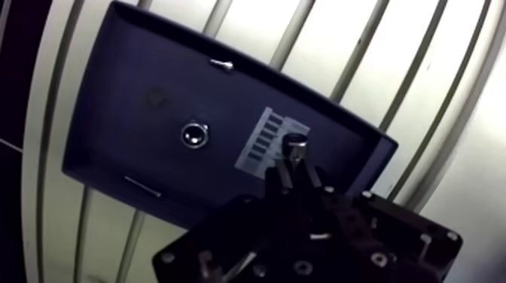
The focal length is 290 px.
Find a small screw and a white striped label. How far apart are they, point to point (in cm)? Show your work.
Small screw: at (220, 65), depth ≈ 18.0 cm
White striped label: at (260, 139), depth ≈ 20.3 cm
Difference in the image plane ≈ 5.4 cm
Depth difference = 20.3 − 18.0 = 2.3 cm
Distance = √(difference in the image plane² + depth difference²) = √(5.4² + 2.3²) = 5.9 cm
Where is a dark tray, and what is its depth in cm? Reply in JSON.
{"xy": [128, 98], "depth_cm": 18.8}
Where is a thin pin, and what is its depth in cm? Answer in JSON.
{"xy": [142, 186], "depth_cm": 21.0}
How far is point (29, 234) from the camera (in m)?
0.24
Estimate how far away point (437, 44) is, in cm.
18.5
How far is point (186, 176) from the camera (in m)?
0.21
